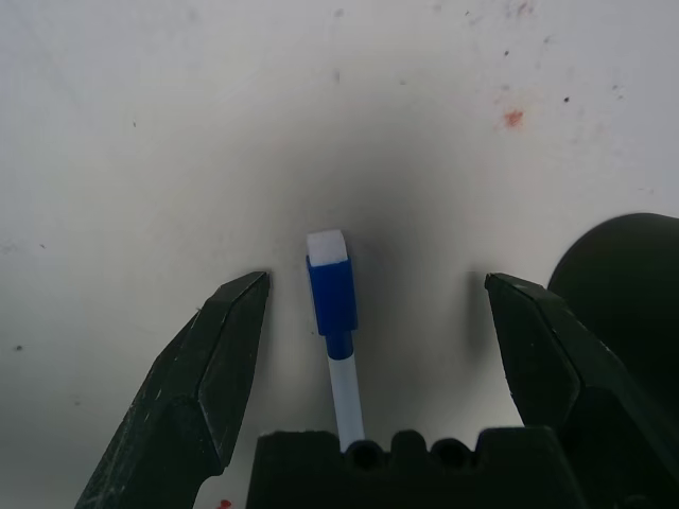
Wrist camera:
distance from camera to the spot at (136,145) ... 4.7 inches
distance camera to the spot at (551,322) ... 3.6 inches
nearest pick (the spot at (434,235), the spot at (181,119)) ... the spot at (181,119)
